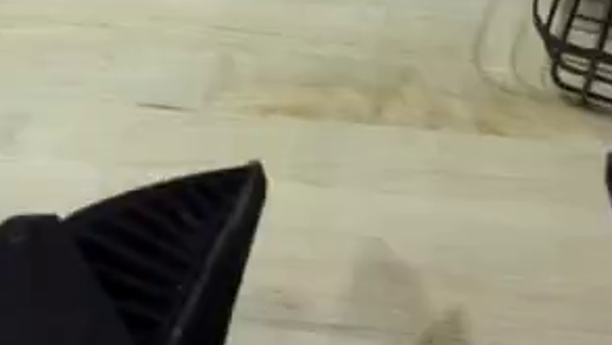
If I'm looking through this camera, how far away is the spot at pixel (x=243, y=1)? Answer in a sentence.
The depth at the spot at pixel (x=243, y=1) is 565 millimetres.
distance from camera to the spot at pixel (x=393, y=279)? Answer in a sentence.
From where the picture was taken, the spot at pixel (x=393, y=279) is about 475 millimetres away.
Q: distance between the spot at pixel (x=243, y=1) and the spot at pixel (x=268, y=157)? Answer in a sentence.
As the crow flies, the spot at pixel (x=243, y=1) to the spot at pixel (x=268, y=157) is 127 millimetres.
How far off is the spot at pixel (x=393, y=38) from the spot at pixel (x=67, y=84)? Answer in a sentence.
In the real scene, the spot at pixel (x=67, y=84) and the spot at pixel (x=393, y=38) are separated by 232 millimetres, point to point.
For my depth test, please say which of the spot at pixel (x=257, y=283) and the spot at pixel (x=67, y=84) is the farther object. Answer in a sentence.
Of the spot at pixel (x=257, y=283) and the spot at pixel (x=67, y=84), the more distant from the viewpoint is the spot at pixel (x=67, y=84).
